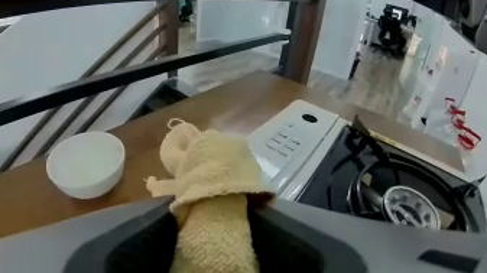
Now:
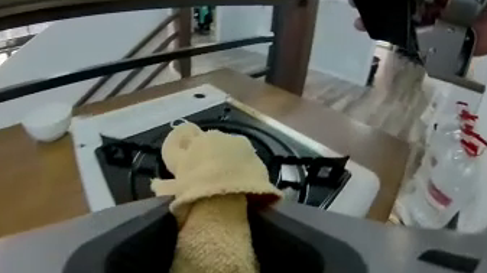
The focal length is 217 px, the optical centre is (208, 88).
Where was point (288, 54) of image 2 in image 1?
[297, 51]
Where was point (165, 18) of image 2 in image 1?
[151, 9]
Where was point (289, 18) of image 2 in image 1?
[302, 15]
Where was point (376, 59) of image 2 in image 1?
[358, 55]
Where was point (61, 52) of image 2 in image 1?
[37, 48]
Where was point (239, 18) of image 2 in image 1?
[220, 10]
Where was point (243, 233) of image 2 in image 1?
on the gripper
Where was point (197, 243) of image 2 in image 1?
on the gripper
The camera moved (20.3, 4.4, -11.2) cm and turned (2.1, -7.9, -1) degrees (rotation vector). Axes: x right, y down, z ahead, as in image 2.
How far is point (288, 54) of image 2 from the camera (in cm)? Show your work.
Same point in image 1: (297, 51)
Lens distortion: small
Corrected for the turn = (297, 51) rotated by (-2.1, 7.9, 1) degrees = (334, 59)
Disparity in x = 334 - 288 = 46 px
Pixels from centre = 334 - 208 = 126 px
Depth = (focal length · move right - pixels from centre · move ahead) / disparity = (217 · 20.3 - 126 · (-11.2)) / 46 = (4405.1 - (-1411.2)) / 46 = 5816.3 / 46 = 126.4 cm
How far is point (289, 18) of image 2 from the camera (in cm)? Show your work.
Same point in image 1: (302, 15)
Lens distortion: too large to triangulate
Estimated depth ≈ 117.0 cm
